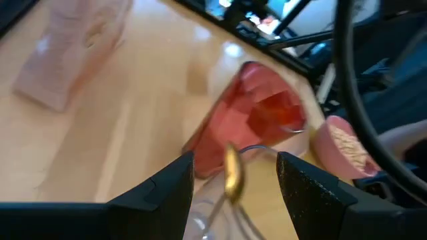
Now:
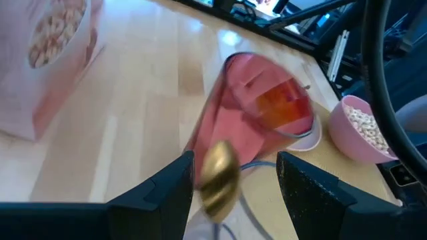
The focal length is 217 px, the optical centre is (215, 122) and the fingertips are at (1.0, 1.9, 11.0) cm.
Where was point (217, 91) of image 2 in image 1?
[231, 89]
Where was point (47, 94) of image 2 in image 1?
[82, 72]
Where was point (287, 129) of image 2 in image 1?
[283, 126]
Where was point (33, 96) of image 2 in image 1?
[75, 70]
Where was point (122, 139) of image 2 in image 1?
[134, 124]
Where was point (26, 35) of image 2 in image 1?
[88, 20]
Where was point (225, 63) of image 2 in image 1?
[242, 67]
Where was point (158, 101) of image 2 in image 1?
[167, 95]
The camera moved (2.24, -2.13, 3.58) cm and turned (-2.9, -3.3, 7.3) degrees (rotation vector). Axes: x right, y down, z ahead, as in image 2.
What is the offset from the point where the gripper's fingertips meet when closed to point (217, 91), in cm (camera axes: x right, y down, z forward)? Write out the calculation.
Same point in image 1: (231, 89)
Lens distortion: small
With the camera's turn undone = (231, 89) rotated by (2.9, 3.3, -7.3) degrees = (239, 75)
Shift in x = 239 − 217 = 22 px
Pixels from centre = 239 − 215 = 24 px
Depth = (focal length × move right − pixels from centre × move ahead) ÷ shift = (217 × 2.24 − 24 × 3.58) ÷ 22 = (486.08 − 85.92) ÷ 22 = 400.16 ÷ 22 = 18.2 cm
Right of the camera = (x − centre x) × depth ÷ focal length = (217 − 215) × 18.2 ÷ 217 = 0.2 cm
Down from the camera = (y − centre y) × depth ÷ focal length = (91 − 122) × 18.2 ÷ 217 = -2.6 cm
Offset = (right, down, depth) − fingertips = (0.2, -2.6, 18.2) − (1.0, 1.9, 11.0) = (-0.8, -4.5, 7.2) cm
Would closing now pinch that exact spot? no
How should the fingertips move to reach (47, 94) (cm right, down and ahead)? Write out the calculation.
Same point in image 1: (82, 72)
Lens distortion: small
With the camera's turn undone = (82, 72) rotated by (2.9, 3.3, -7.3) degrees = (92, 78)
Shift in x = 92 − 47 = 45 px
Pixels from centre = 92 − 215 = -123 px
Depth = (focal length × move right − pixels from centre × move ahead) ÷ shift = (217 × 2.24 − (-123) × 3.58) ÷ 45 = (486.08 − (-440.34)) ÷ 45 = 926.42 ÷ 45 = 20.6 cm
Right of the camera ≈ -16.2 cm
Down from the camera ≈ -2.7 cm
Offset = (right, down, depth) − fingertips = (-16.2, -2.7, 20.6) − (1.0, 1.9, 11.0) = (-17.2, -4.6, 9.6) cm
Would closing now pinch that exact spot? no
